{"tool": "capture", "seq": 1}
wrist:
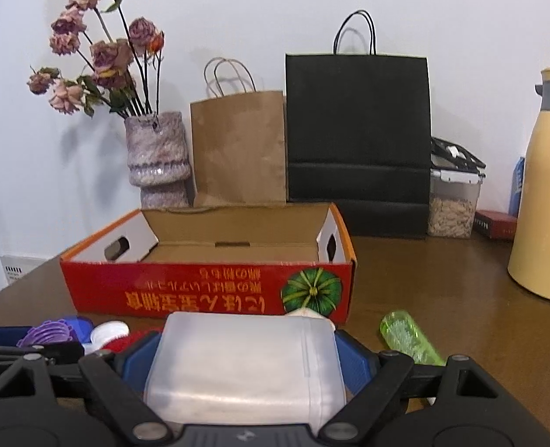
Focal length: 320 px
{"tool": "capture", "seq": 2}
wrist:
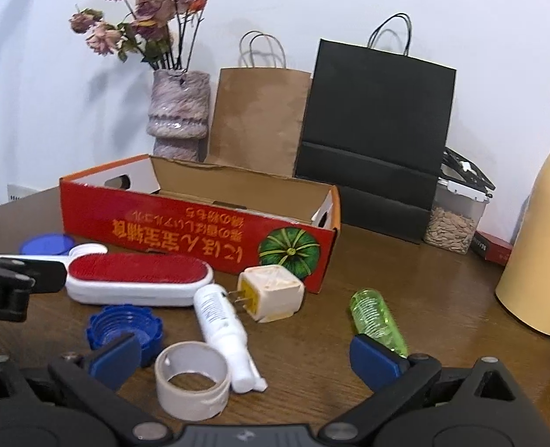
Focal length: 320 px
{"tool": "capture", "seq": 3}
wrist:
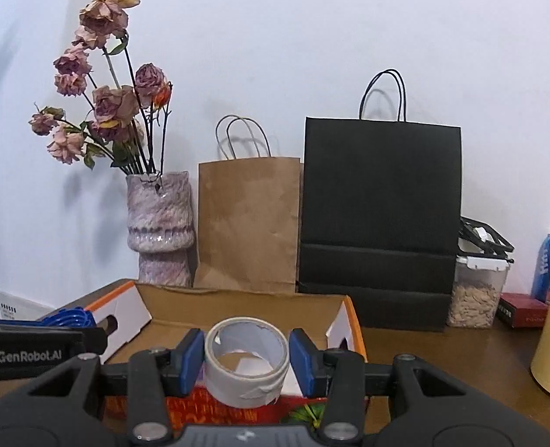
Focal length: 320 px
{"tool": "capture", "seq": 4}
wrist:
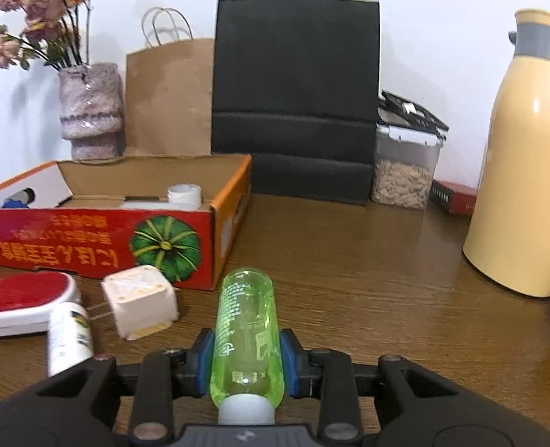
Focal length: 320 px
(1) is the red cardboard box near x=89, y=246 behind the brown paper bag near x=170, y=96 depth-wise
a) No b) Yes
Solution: a
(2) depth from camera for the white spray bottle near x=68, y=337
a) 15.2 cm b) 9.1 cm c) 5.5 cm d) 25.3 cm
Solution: a
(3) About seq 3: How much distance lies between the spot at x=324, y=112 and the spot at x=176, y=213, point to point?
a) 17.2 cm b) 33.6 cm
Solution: b
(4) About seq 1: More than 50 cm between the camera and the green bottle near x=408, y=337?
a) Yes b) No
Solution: b
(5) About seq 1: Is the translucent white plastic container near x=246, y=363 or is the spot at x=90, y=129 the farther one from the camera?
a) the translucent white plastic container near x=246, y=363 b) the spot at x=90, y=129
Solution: b
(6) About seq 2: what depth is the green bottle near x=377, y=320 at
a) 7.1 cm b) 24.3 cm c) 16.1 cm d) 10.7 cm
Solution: b
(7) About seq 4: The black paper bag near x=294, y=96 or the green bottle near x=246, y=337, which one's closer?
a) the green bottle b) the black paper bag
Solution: a
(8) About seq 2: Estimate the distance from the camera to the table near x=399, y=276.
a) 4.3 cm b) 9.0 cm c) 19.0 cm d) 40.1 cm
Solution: d
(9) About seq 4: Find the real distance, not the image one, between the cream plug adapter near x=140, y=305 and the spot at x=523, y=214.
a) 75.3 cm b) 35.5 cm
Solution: b
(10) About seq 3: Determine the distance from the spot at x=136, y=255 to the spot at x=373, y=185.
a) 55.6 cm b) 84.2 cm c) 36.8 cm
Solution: a
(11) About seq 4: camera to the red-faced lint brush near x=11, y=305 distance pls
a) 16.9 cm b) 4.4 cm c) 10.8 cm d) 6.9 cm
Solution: a
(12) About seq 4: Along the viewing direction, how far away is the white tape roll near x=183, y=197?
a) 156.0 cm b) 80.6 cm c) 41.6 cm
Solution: c
